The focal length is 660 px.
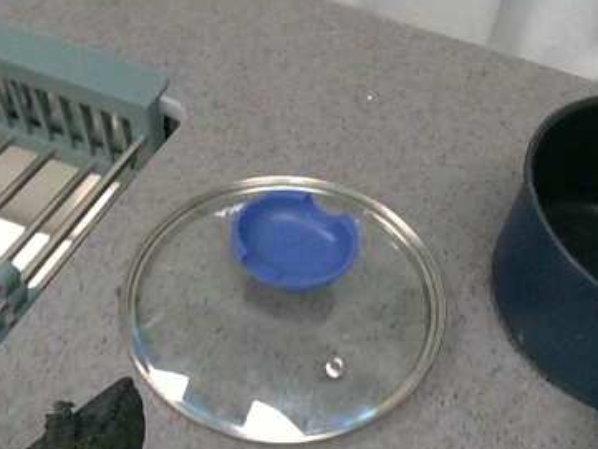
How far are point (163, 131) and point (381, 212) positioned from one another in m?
0.185

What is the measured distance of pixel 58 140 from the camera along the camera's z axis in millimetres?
535

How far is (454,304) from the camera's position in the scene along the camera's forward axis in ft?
1.207

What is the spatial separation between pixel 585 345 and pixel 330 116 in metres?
0.248

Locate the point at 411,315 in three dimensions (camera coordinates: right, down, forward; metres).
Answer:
(0.062, 0.050, 0.357)

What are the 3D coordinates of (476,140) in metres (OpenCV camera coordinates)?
(0.127, -0.060, 0.470)

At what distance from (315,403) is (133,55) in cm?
31.4

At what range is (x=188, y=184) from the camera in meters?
0.421

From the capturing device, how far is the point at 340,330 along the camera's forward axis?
0.348 metres

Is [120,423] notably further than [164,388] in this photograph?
No

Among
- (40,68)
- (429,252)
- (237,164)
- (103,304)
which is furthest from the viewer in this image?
(40,68)

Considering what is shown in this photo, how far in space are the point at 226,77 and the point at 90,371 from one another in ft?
0.834

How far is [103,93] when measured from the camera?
0.476 meters

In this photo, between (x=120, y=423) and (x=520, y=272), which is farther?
(x=520, y=272)

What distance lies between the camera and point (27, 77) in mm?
496

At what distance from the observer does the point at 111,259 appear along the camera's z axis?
0.377 m

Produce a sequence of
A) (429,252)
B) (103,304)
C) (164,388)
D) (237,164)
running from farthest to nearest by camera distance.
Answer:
(237,164) > (429,252) > (103,304) > (164,388)

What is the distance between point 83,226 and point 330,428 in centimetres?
24.6

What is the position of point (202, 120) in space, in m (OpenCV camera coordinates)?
(-0.064, -0.070, 0.465)

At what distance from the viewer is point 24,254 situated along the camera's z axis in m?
0.451

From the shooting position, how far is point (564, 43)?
0.530 meters

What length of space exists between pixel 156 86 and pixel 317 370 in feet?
0.825

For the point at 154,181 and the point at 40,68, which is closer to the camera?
the point at 154,181
